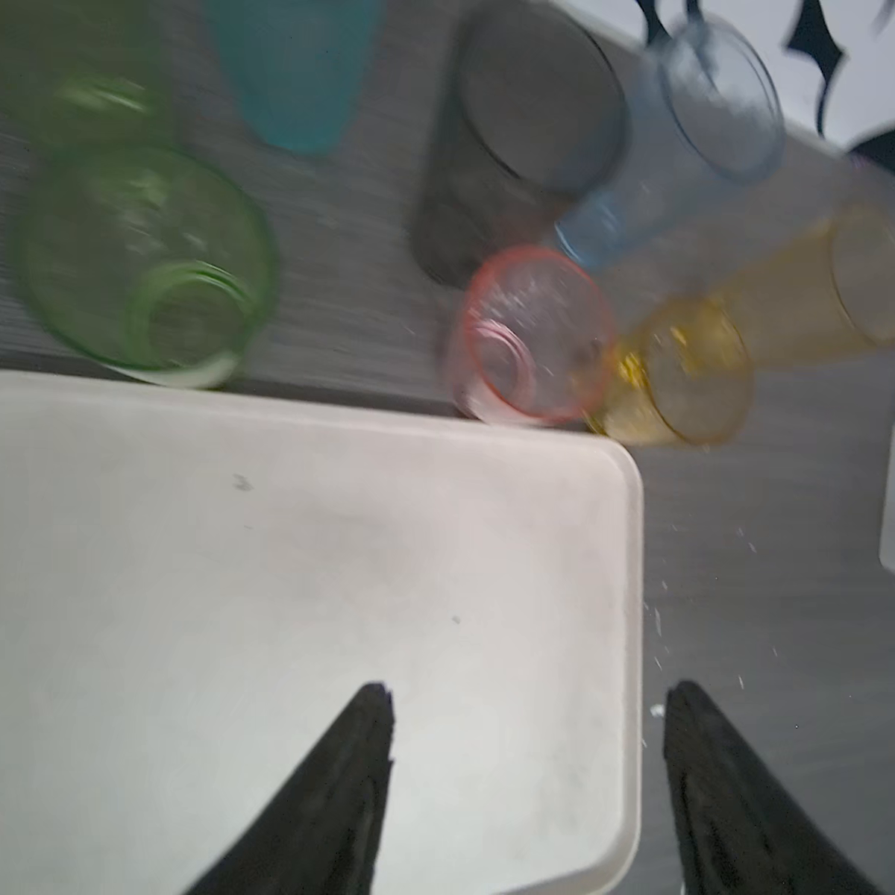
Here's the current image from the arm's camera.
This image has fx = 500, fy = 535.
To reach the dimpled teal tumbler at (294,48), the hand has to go left.
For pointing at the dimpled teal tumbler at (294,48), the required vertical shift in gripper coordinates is up.
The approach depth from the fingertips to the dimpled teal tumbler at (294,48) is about 20.7 centimeters.
